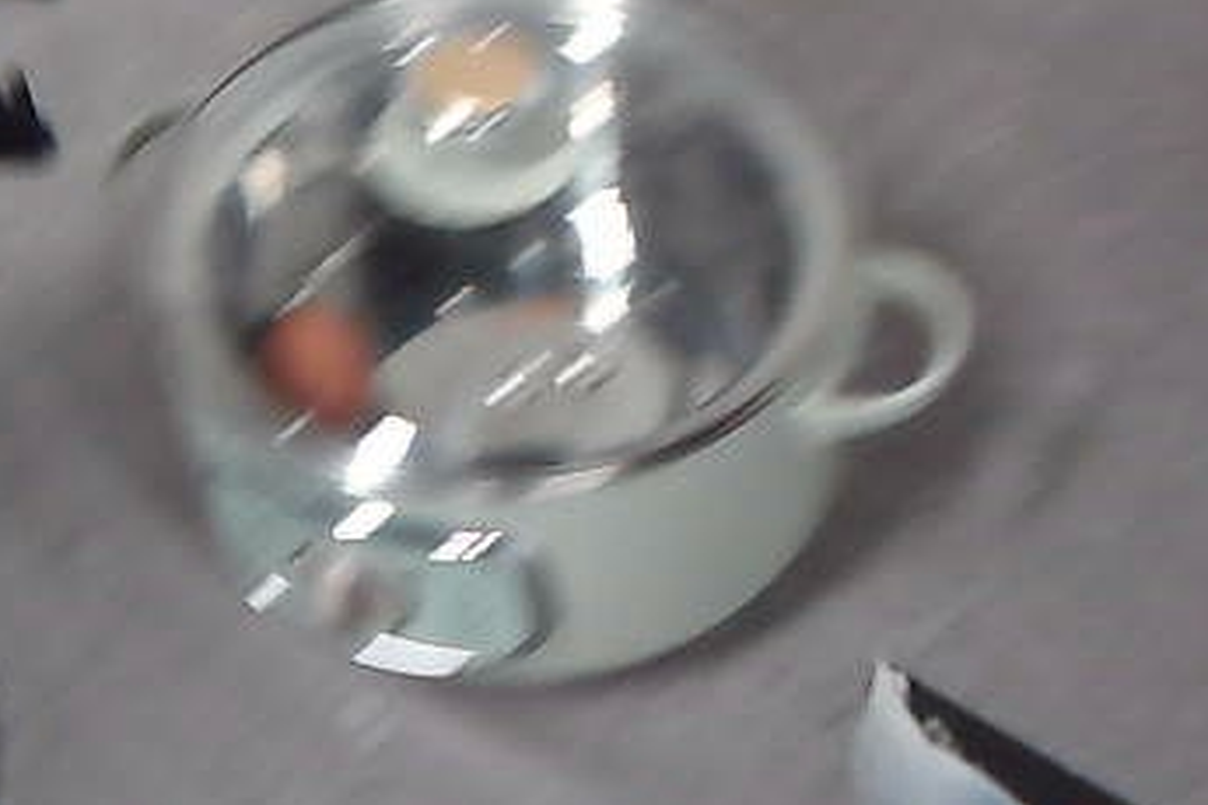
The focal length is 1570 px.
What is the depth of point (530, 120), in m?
0.48
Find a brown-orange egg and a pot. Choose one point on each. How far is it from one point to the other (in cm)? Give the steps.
Brown-orange egg: pixel (313, 365), depth ≈ 61.0 cm
Pot: pixel (512, 390), depth ≈ 62.1 cm
Gap in the image plane ≈ 7.8 cm
Depth gap = 62.1 - 61.0 = 1.1 cm
Straight-line distance = √(gap in the image plane² + depth gap²) = √(7.8² + 1.1²) = 7.9 cm
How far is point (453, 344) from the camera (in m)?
0.64
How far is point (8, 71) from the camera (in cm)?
79.6
